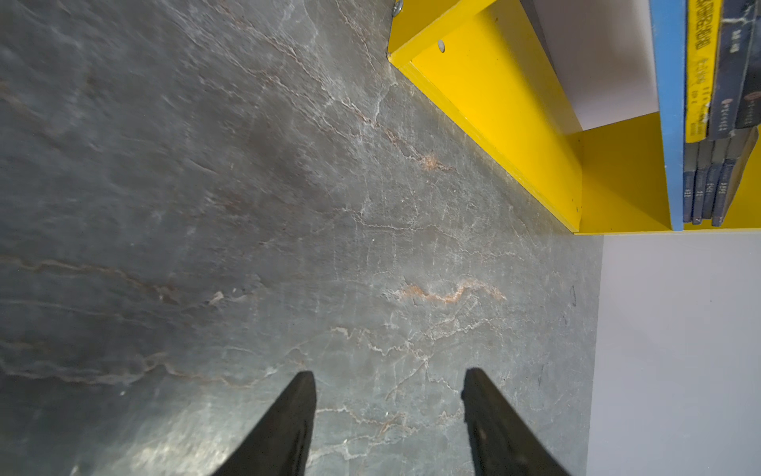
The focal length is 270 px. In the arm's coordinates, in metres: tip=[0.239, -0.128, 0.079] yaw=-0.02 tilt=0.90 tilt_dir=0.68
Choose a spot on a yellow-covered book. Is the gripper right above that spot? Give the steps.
Yellow-covered book: at (698, 38)
Where the gripper would land: (294, 343)
Error right in the picture: about 0.157 m
Error up in the picture: about 0.155 m
Picture right, in the arm's axes = (cos(yaw), sin(yaw)) = (cos(-0.02), sin(-0.02)) = (1.000, -0.020)
Picture up, in the arm's axes = (-sin(yaw), cos(yaw)) = (0.020, 1.000)
Move = error right * picture right + error up * picture up = 0.157 * (1.000, -0.020) + 0.155 * (0.020, 1.000) = (0.160, 0.152) m
Goal = tip + move = (0.239, -0.128) + (0.160, 0.152) = (0.399, 0.024) m
Length of the move = sqrt(0.160^2 + 0.152^2) = 0.221 m
Lined up (within 0.02 m)? 0.221 >= 0.02, so no
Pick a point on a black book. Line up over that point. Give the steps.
Black book: at (693, 162)
Where the gripper would land: (294, 343)
Error right in the picture: about 0.345 m
Error up in the picture: about 0.129 m
Picture right, in the arm's axes = (cos(yaw), sin(yaw)) = (cos(-0.02), sin(-0.02)) = (1.000, -0.020)
Picture up, in the arm's axes = (-sin(yaw), cos(yaw)) = (0.020, 1.000)
Move = error right * picture right + error up * picture up = 0.345 * (1.000, -0.020) + 0.129 * (0.020, 1.000) = (0.348, 0.122) m
Goal = tip + move = (0.239, -0.128) + (0.348, 0.122) = (0.587, -0.006) m
Length of the move = sqrt(0.348^2 + 0.122^2) = 0.369 m
Lined up to begin with (within 0.02 m)? 0.369 >= 0.02, so no
